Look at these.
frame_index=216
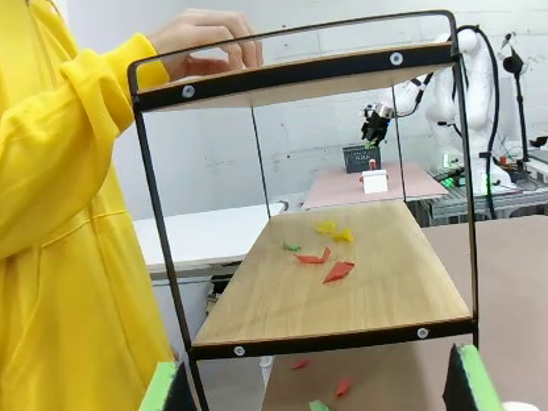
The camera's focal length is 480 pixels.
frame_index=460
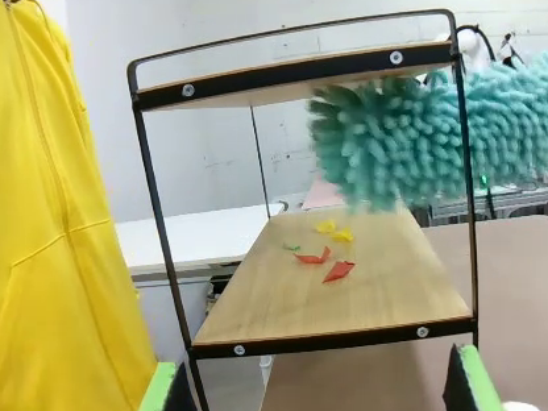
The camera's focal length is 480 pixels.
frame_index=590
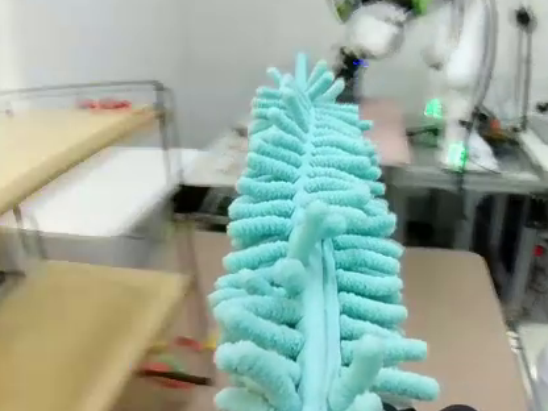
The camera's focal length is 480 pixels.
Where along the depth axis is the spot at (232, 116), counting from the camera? about 3.5 m
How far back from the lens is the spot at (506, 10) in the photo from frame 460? about 3.4 m
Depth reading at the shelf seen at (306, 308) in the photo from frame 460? about 0.4 m
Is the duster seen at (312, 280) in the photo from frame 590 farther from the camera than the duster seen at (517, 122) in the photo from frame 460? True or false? false
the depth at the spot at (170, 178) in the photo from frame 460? about 2.8 m
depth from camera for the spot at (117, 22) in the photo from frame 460 about 2.3 m
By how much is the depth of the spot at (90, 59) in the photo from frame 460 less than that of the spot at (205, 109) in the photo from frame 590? 1.5 m
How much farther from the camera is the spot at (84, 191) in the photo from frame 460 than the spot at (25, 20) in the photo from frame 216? 0.1 m
